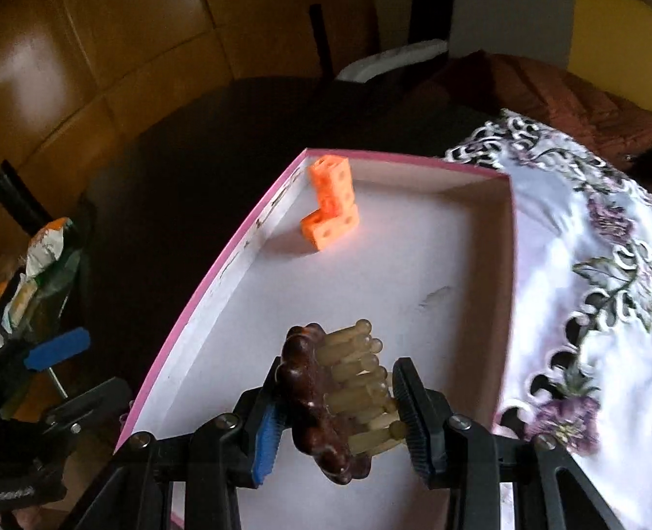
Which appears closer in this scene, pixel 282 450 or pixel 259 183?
pixel 282 450

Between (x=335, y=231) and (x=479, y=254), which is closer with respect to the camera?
(x=479, y=254)

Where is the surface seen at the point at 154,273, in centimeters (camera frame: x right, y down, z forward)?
(-16.7, 0.5, 25.7)

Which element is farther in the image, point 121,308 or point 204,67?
point 204,67

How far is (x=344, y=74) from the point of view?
22.17 inches

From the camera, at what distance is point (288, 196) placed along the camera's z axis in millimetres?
256

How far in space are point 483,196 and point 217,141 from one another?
1.231ft

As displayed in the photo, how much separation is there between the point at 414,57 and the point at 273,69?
1.594 ft

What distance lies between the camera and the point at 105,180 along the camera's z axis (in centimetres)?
48.6

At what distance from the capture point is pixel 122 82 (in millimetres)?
547

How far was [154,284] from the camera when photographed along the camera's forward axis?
24.7cm

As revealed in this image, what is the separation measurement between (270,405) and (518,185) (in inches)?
10.53

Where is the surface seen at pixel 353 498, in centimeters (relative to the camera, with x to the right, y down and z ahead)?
(1.3, 11.7, 11.7)

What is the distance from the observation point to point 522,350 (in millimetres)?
148

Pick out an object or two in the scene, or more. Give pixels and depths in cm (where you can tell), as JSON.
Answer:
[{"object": "pink box", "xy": [203, 285], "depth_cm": 19.0}, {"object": "embroidered cloth", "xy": [607, 256]}, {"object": "brown blanket", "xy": [592, 105]}]

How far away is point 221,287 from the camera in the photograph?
20.5 centimetres

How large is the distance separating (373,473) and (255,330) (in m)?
0.12

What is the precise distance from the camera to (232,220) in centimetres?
27.3
